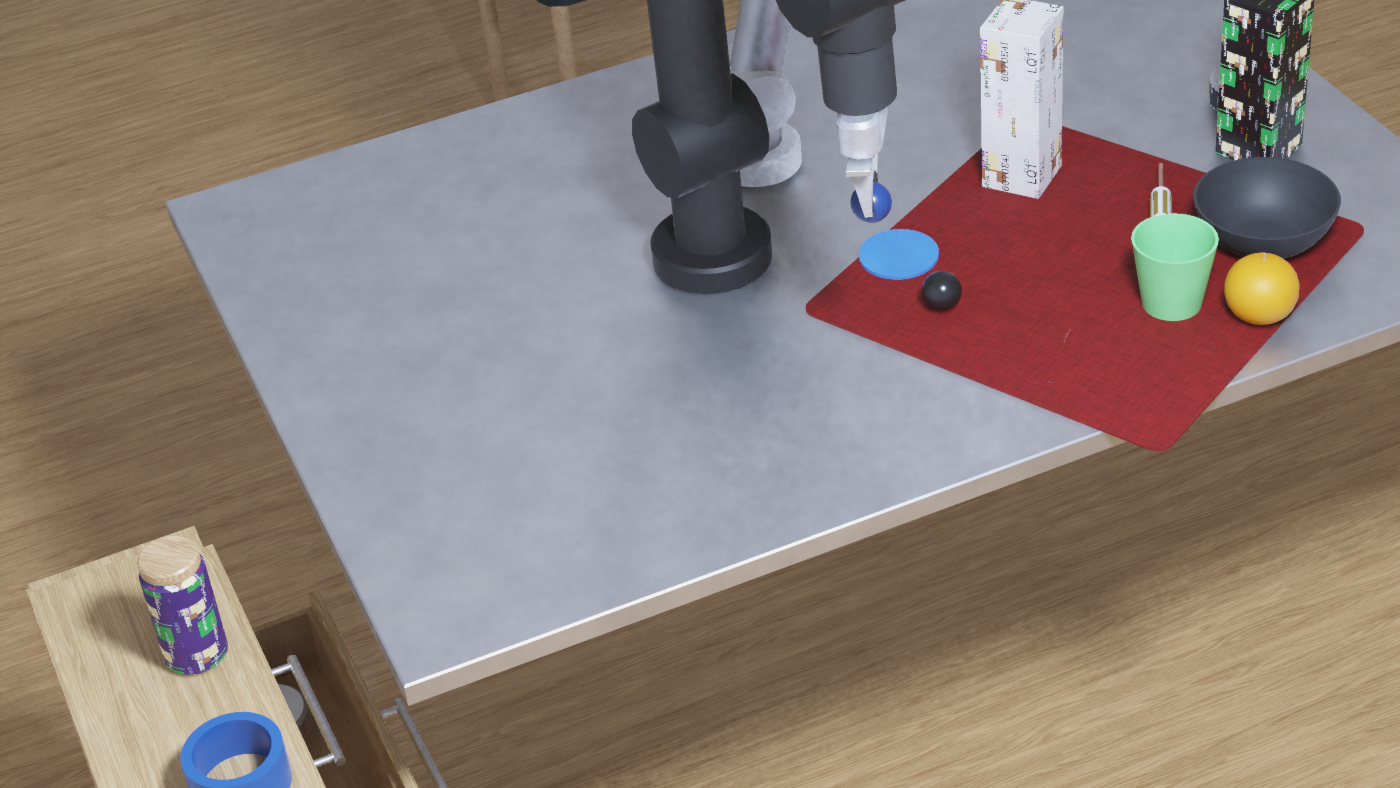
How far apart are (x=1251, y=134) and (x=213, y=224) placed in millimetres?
1192

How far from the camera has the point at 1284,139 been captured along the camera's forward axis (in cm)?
278.9

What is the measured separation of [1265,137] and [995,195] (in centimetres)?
30.5

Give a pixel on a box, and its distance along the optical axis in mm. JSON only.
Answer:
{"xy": [1021, 96], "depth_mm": 2713}

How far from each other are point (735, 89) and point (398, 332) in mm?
451

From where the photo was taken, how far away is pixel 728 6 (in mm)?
4580

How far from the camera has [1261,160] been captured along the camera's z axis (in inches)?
106.92

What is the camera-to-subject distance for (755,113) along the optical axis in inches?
103.21

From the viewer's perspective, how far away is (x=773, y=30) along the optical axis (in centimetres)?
275.3

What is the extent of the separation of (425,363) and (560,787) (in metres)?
0.72

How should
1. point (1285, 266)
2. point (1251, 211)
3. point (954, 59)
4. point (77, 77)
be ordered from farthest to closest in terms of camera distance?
point (77, 77) → point (954, 59) → point (1251, 211) → point (1285, 266)

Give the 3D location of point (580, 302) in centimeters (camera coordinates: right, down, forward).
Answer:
(-13.1, -10.0, 271.4)

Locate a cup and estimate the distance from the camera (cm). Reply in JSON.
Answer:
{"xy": [1173, 264], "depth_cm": 253.8}

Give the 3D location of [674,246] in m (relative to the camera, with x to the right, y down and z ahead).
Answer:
(-0.028, -0.162, 2.720)

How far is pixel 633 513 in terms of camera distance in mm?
2440

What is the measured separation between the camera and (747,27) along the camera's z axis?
9.043 ft

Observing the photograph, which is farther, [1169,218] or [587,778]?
[587,778]

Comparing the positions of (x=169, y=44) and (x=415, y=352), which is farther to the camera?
(x=169, y=44)

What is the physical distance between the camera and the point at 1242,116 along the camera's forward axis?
2775mm
